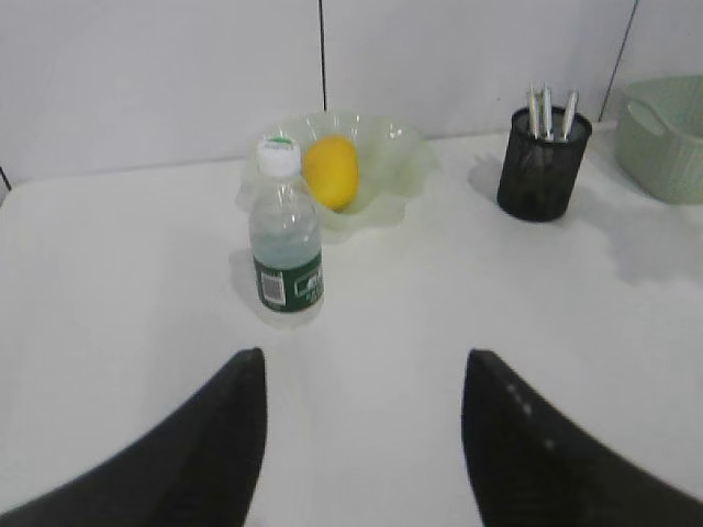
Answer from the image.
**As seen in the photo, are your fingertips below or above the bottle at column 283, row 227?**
Below.

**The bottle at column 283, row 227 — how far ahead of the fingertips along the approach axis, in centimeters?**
~30.1 cm.

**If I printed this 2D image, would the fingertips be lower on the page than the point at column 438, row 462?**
No.

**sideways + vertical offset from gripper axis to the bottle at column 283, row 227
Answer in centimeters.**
Left: 5.8 cm and down: 6.4 cm.

